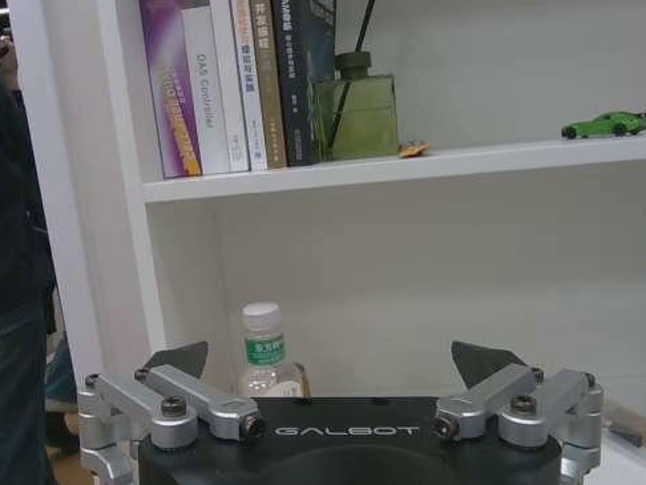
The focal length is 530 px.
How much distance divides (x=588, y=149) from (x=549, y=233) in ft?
0.89

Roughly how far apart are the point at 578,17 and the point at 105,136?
649mm

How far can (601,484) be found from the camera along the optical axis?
54.0 centimetres

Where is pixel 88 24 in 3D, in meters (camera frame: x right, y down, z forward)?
(-0.325, -0.303, 0.704)

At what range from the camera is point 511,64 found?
0.67 meters

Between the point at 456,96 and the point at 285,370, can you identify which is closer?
the point at 285,370

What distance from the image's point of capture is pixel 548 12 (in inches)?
25.90

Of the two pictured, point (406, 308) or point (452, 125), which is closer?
point (452, 125)

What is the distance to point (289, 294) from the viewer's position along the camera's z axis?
0.75 m

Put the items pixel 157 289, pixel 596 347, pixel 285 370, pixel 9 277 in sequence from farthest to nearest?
1. pixel 9 277
2. pixel 596 347
3. pixel 285 370
4. pixel 157 289

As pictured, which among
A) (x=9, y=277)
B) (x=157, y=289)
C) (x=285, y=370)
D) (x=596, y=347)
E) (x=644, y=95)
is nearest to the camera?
(x=157, y=289)

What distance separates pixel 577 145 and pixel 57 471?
2.11 meters

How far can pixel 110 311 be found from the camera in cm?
78.6

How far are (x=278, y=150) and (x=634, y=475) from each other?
0.49 meters

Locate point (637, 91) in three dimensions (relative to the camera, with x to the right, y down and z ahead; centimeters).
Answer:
(39.9, -19.3, 67.0)

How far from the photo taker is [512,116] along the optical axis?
0.69 metres

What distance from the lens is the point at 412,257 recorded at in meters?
0.73

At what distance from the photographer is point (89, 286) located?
77.3 cm

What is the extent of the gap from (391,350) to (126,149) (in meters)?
0.46

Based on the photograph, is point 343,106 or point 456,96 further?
point 456,96

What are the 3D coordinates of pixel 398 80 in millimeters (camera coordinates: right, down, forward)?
(98, -213, 685)

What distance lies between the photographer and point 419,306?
74.5 cm

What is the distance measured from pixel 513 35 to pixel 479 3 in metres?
0.06
